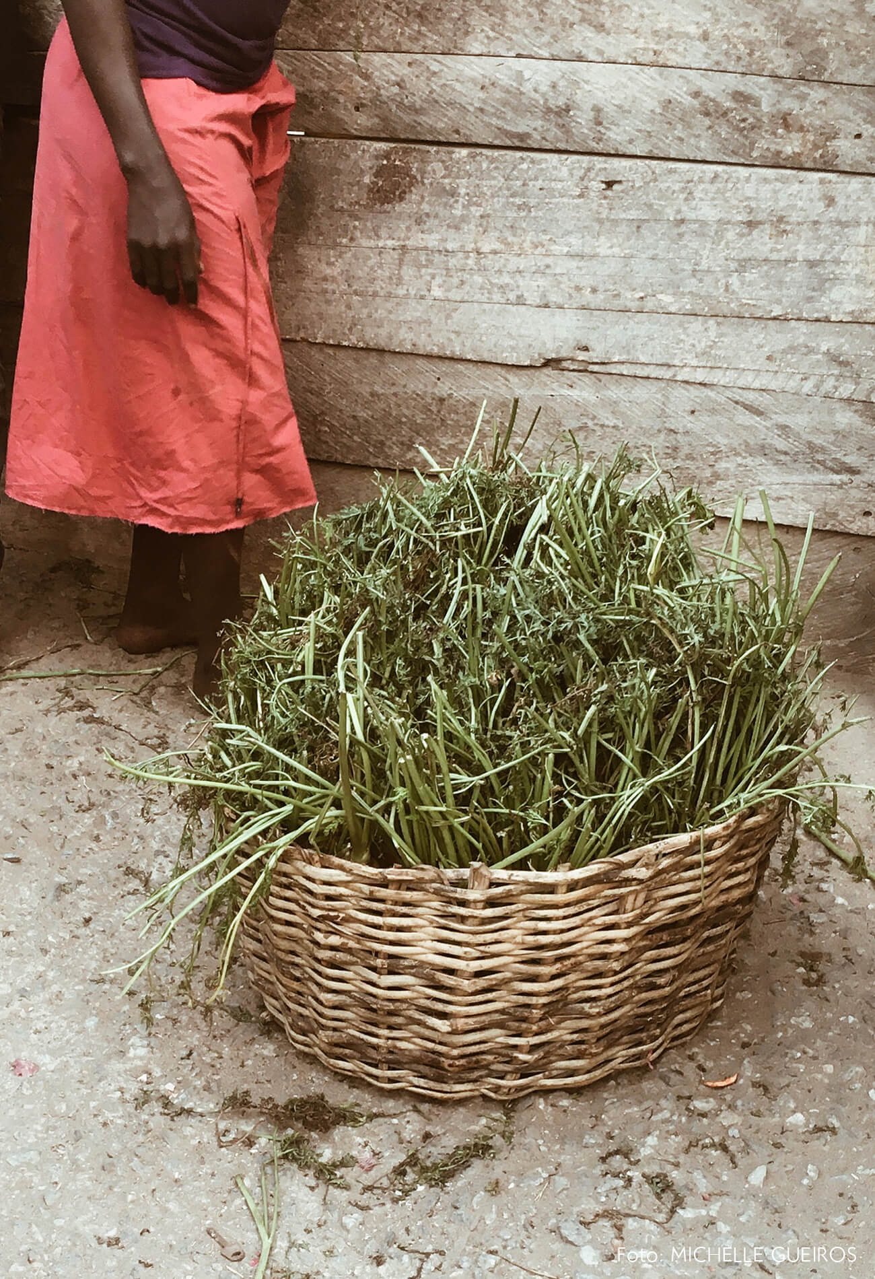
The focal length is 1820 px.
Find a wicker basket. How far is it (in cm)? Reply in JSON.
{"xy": [504, 960], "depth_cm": 182.8}
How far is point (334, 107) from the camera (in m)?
2.549
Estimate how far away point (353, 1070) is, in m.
1.960
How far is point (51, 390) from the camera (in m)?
2.413
